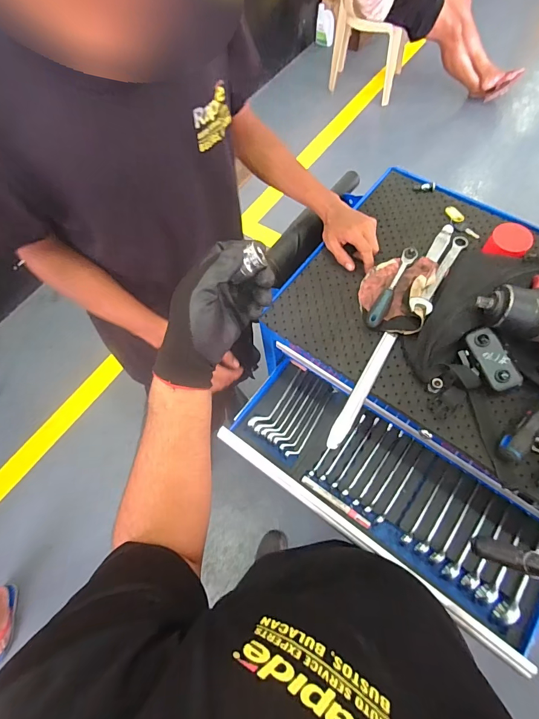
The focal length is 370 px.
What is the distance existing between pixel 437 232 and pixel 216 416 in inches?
41.91

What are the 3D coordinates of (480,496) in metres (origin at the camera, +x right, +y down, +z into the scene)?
(0.377, 0.246, 0.641)

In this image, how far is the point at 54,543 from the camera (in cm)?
145.3

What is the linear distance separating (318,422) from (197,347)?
42.9cm

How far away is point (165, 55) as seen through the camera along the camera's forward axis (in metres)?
0.464

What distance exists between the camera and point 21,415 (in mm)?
1770

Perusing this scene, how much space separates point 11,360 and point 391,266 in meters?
1.786

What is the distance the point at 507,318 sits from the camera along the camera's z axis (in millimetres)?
506

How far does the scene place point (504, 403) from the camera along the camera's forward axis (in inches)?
21.72

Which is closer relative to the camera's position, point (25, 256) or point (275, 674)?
point (275, 674)

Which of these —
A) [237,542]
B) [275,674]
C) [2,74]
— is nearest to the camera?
[275,674]

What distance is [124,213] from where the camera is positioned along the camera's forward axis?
0.564 meters

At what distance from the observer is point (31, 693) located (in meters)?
0.169

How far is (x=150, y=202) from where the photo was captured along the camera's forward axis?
567mm

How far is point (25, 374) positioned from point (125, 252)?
4.916 feet

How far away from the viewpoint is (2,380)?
1.715m

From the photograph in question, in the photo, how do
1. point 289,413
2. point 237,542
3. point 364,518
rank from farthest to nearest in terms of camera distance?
point 237,542 → point 289,413 → point 364,518

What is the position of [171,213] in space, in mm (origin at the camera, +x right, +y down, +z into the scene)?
(-156, -233, 593)

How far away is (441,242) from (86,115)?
0.594 metres

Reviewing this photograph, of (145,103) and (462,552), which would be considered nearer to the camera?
(145,103)

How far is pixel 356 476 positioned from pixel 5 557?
1503mm

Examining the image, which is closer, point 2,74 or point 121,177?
point 2,74

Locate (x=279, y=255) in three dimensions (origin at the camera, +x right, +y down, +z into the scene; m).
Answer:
(0.021, -0.210, 0.749)
